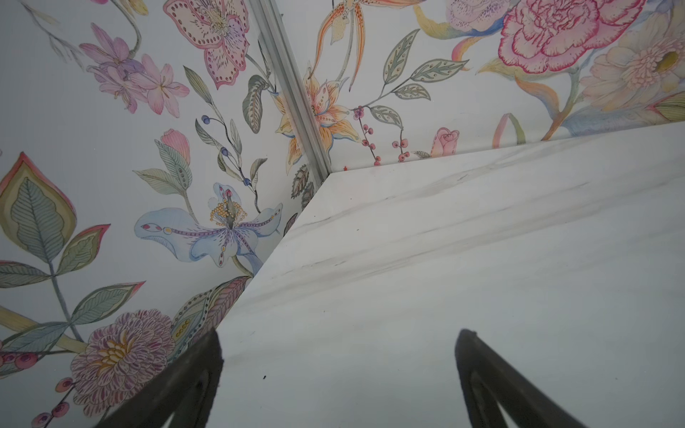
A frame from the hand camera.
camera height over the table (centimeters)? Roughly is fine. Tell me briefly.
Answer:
It's 20 cm up.
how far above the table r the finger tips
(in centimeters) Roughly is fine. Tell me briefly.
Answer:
The drop is 11 cm.
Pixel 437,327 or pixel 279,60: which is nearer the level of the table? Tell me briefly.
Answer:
It's pixel 437,327.
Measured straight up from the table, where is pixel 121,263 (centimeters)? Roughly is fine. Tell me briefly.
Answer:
It's 10 cm up.
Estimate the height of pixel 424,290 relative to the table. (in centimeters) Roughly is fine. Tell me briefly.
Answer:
Its height is 0 cm.
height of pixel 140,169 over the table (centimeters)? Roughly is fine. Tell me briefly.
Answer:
Its height is 16 cm.
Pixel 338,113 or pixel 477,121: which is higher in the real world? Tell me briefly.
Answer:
Pixel 338,113 is higher.
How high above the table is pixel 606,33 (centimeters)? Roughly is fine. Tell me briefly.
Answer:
It's 11 cm up.
